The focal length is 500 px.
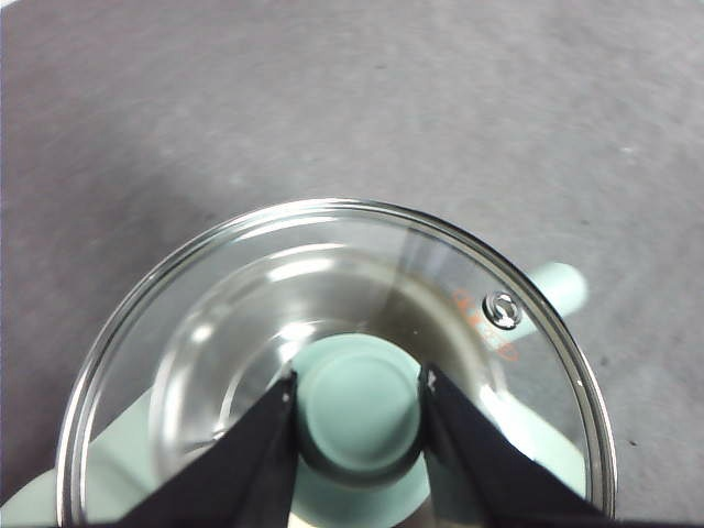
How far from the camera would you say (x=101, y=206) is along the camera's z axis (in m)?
0.394

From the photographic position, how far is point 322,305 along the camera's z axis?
0.574ft

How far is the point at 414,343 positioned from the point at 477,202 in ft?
0.971

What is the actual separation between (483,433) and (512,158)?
418 mm

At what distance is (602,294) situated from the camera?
42.2cm

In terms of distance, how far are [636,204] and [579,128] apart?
9.2 centimetres

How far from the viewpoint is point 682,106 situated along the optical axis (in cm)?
52.3

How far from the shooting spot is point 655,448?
37.5 centimetres

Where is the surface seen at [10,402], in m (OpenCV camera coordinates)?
(-0.231, 0.091, 0.330)

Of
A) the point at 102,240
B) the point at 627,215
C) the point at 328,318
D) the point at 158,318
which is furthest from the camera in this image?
the point at 627,215

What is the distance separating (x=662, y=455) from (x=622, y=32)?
0.446 m

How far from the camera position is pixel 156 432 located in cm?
15.2

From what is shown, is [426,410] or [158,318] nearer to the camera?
[426,410]

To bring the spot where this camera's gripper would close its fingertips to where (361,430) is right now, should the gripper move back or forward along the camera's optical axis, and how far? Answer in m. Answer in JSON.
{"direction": "back", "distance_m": 0.021}

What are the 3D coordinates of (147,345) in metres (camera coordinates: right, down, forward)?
(-0.065, 0.025, 0.154)

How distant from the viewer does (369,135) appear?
0.456m

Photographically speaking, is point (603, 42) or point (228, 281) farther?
point (603, 42)

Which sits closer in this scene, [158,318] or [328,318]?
[158,318]

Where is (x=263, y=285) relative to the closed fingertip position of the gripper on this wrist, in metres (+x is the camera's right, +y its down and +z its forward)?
(-0.034, -0.022, 0.047)

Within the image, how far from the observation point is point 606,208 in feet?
1.503

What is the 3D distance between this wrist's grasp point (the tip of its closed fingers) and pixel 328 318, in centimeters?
5.6

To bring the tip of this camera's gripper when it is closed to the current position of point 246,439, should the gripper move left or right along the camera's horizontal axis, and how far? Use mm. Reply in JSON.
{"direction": "left", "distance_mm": 21}

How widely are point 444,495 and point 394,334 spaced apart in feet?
0.252

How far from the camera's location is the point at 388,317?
177 millimetres

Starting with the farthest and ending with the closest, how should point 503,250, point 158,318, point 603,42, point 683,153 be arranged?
point 603,42 > point 683,153 > point 503,250 > point 158,318

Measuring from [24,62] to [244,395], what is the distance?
17.23 inches

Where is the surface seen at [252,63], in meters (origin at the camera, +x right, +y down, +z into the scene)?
(-0.101, -0.189, 0.471)
